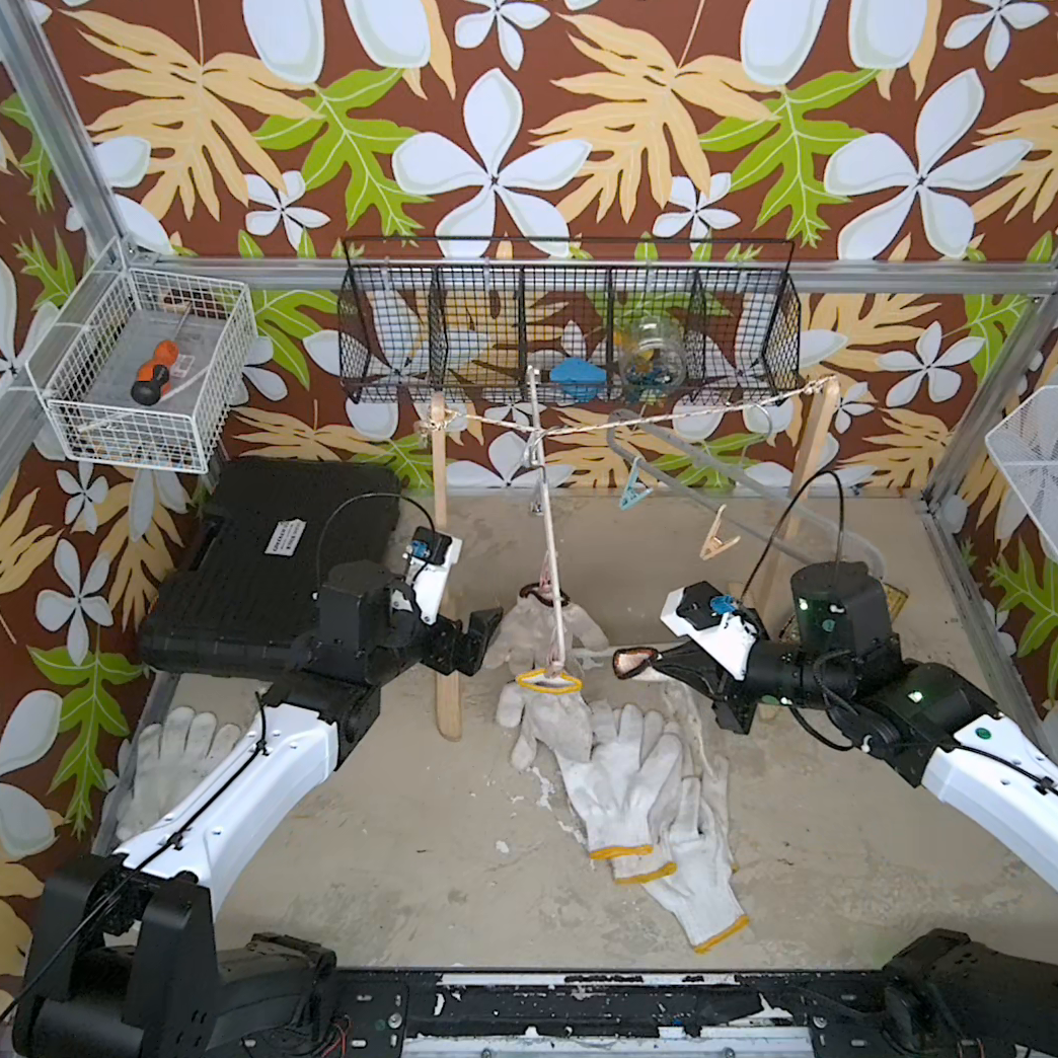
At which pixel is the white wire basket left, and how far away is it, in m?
(146, 365), 0.816 m
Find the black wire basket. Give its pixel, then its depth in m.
(493, 318), 1.009 m
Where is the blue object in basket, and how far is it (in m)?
(575, 377), 0.959 m
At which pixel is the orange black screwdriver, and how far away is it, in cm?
(154, 378), 81.1 cm
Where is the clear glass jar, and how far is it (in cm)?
(656, 364), 100.2 cm
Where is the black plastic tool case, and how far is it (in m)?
(246, 582), 1.034 m
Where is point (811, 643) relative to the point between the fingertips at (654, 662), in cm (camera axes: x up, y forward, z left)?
3.3, -13.4, -10.8
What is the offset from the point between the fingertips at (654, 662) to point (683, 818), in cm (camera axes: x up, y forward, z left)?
-19.6, 12.2, -5.2
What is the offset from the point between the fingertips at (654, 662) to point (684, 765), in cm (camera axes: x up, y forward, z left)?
-15.0, 17.5, -6.3
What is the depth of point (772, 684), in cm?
64.2
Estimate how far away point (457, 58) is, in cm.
77.6
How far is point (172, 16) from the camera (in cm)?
75.0
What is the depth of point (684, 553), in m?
0.825
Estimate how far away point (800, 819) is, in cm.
90.0
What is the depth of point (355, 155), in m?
0.852
